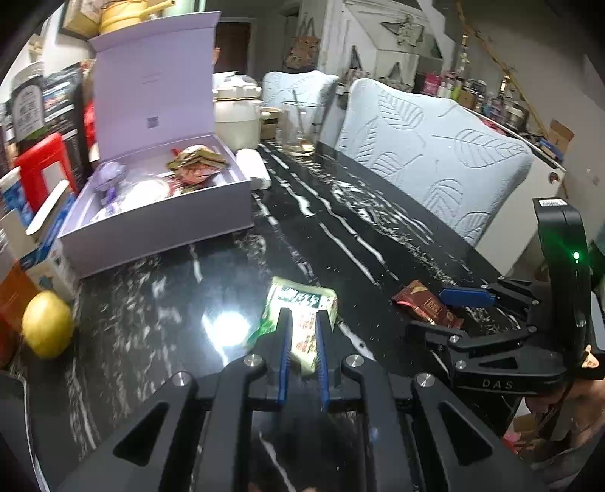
checking depth order, pixel column 219, row 80 or pixel column 416, row 275 nearer the camera?
=> Pixel column 416, row 275.
how far is pixel column 400, row 89 from pixel column 219, row 80 in real life
(Unit: meters)
=> 2.116 m.
Give me the depth of pixel column 400, row 89. (Unit: meters)
=> 1.843 m.
Is pixel column 345, row 317 further back in the scene than pixel column 189, row 184? (yes/no)
=> No.
I'd like the distance from the camera to pixel column 319, row 230. (Unit: meters)
=> 0.264 m.
